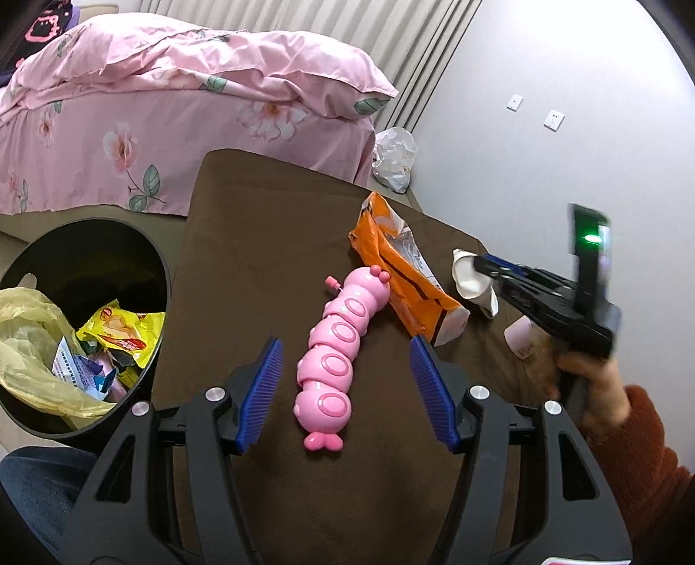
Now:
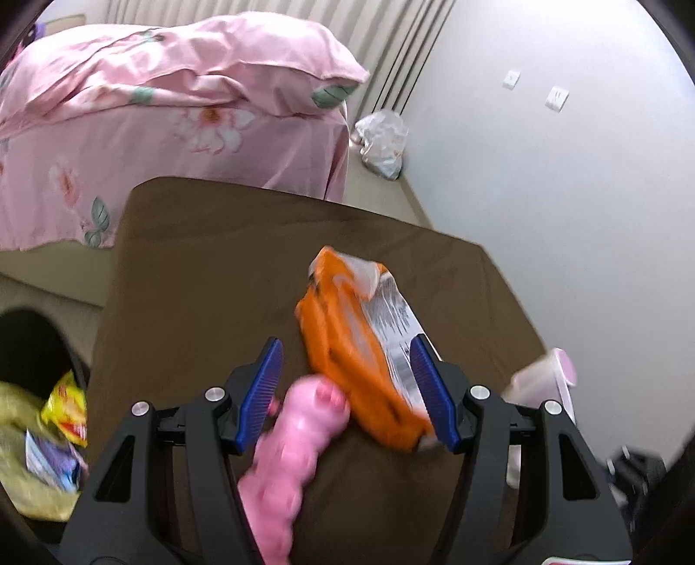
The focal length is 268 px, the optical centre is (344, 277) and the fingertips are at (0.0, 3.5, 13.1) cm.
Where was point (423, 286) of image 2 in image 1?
[431, 253]
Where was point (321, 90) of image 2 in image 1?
[362, 100]
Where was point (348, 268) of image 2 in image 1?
[388, 209]
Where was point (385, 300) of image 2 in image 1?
[405, 247]
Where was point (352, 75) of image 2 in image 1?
[387, 92]
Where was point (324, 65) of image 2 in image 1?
[366, 83]
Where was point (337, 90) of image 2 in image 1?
[374, 102]
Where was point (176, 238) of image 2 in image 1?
[254, 187]
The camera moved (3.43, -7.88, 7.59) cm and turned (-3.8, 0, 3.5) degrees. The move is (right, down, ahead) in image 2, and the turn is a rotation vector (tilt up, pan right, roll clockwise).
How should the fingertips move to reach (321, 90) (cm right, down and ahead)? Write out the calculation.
Match in image 1: (362, 100)
Lens distortion: too large to triangulate
Depth ≈ 23.6 cm
Right of the camera ≈ -2.5 cm
Down from the camera ≈ -20.1 cm
From the fingertips = (right, down, depth) − fingertips = (-2.5, -20.1, 23.6) − (0.0, 3.5, 13.1) = (-2.5, -23.6, 10.5) cm
Between the fingers? no
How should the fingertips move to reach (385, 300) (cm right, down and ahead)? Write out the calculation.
Match in image 1: (405, 247)
Lens distortion: small
Corrected for the turn = (405, 247) rotated by (3.8, 0, -3.5) degrees = (403, 225)
Parallax in y = 225 − 300 = -75 px
Pixels from centre = 225 − 277 = -52 px
Depth = (focal length × move down − pixels from centre × move ahead) / parallax = (268 × (-7.88) − (-52) × 7.59) / (-75) = (-2111.84 − (-394.68)) / (-75) = -1717.16 / (-75) = 22.9 cm
Right of the camera = (x − centre x) × depth / focal length = (385 − 344) × 22.9 / 268 = 3.5 cm
Down from the camera = (y − centre y) × depth / focal length = (300 − 277) × 22.9 / 268 = 2.0 cm
From the fingertips = (right, down, depth) − fingertips = (3.5, 2.0, 22.9) − (0.0, 3.5, 13.1) = (3.5, -1.5, 9.8) cm
Between the fingers? no
